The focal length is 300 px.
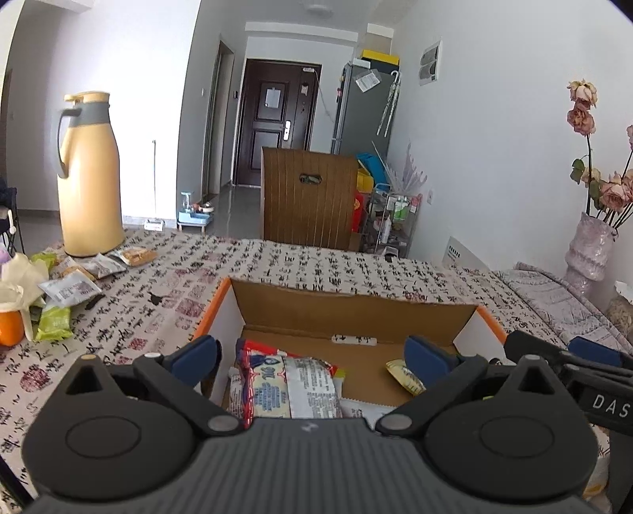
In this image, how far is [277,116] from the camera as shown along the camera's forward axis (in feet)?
13.500

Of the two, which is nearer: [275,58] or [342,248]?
[342,248]

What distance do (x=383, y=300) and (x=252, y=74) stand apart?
464.3 cm

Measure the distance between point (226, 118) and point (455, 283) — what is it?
3.825 meters

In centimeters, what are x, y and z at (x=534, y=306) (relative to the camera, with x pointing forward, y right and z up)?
(49.1, 47.4, -8.9)

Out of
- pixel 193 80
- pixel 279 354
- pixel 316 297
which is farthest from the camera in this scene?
pixel 193 80

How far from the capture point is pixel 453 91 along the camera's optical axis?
4.707 feet

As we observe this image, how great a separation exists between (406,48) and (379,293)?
287.8cm

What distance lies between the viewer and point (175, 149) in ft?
7.410

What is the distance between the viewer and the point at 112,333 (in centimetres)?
29.3

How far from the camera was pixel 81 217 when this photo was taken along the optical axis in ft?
1.345

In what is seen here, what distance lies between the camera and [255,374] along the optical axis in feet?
0.703

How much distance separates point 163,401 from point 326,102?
4672 millimetres

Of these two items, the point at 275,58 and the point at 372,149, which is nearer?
the point at 372,149

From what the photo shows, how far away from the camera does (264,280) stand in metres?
0.471

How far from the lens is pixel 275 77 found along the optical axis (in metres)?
3.829

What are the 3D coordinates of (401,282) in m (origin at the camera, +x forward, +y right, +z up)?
(0.535, 0.169, -0.033)

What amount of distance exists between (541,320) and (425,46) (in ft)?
7.739

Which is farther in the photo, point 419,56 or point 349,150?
point 349,150

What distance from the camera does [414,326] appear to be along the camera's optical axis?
352 millimetres

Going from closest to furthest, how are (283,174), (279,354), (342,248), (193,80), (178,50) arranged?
(279,354), (283,174), (342,248), (178,50), (193,80)

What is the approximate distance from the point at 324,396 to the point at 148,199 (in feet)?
9.124

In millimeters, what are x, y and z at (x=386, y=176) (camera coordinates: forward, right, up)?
(2425, 654, 758)
